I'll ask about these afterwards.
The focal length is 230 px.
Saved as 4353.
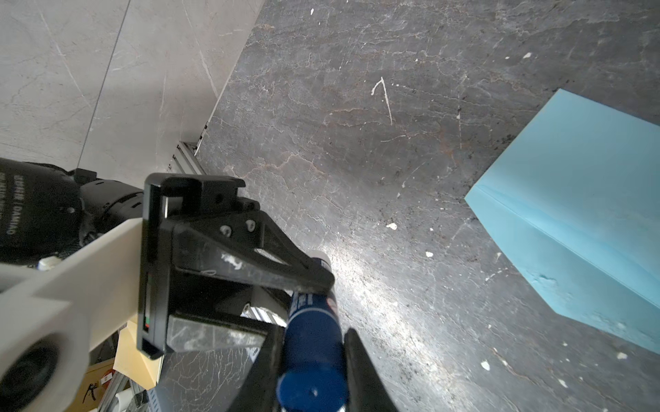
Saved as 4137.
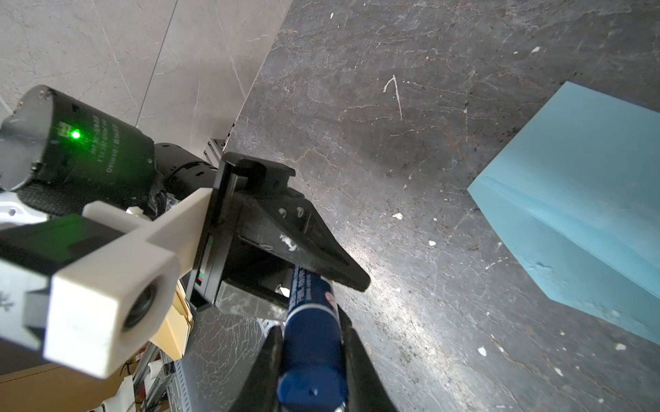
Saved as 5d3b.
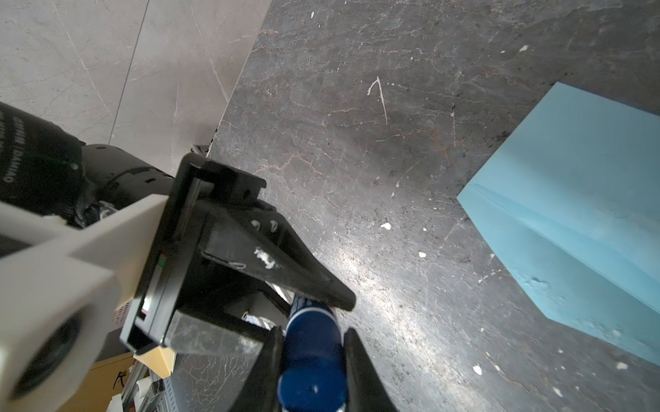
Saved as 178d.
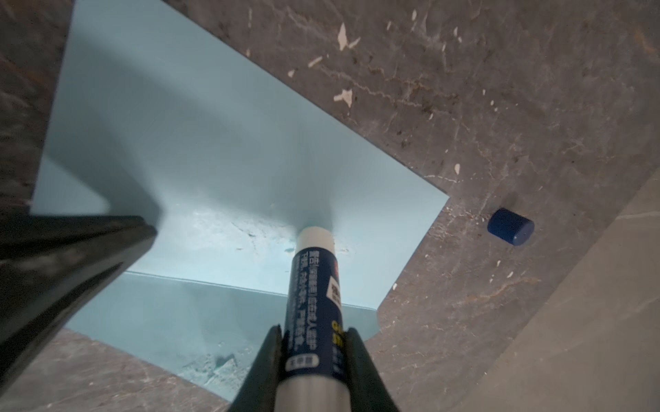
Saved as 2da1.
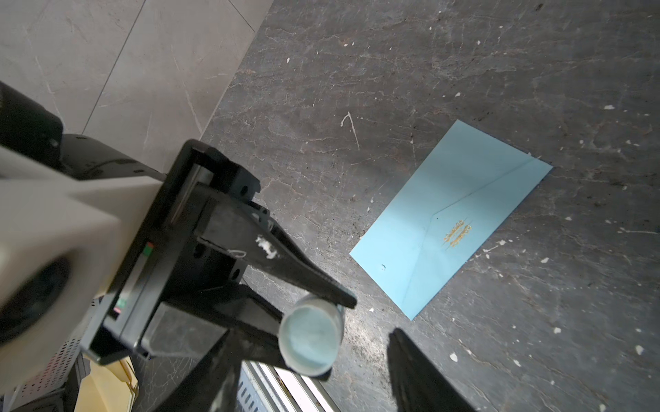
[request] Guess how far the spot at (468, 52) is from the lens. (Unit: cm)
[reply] 30.9
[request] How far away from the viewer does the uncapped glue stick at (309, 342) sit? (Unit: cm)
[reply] 8.6
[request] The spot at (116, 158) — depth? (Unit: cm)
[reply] 14.0
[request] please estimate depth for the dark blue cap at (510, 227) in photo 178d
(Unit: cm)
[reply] 20.8
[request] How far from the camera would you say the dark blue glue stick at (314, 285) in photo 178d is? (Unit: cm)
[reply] 10.1
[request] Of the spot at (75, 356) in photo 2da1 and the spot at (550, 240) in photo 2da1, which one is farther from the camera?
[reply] spot at (75, 356) in photo 2da1
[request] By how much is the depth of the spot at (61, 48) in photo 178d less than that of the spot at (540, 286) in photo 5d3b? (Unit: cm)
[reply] 11.3
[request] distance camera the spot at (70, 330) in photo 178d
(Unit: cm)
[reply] 11.6
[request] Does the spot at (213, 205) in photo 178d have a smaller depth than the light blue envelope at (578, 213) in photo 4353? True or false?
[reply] True
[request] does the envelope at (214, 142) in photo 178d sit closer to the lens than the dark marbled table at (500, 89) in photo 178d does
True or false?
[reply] True
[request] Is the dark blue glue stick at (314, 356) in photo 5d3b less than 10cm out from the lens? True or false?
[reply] True
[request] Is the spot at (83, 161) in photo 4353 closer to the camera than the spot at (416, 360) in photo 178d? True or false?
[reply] False
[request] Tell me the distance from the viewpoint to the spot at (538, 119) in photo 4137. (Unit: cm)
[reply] 23.3
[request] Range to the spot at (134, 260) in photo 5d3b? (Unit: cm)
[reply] 10.4
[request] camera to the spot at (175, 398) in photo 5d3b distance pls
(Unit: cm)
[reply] 57.5
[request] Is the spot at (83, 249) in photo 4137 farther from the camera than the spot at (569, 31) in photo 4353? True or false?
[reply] False
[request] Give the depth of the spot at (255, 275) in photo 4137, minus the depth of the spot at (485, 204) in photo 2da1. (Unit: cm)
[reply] -11.2
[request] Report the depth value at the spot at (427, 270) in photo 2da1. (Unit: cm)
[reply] 28.3
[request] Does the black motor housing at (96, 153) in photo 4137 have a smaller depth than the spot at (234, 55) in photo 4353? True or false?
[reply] True
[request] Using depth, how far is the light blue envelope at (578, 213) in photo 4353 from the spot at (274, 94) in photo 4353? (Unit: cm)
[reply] 44.6
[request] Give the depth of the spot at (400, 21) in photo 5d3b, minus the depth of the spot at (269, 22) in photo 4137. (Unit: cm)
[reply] -28.3
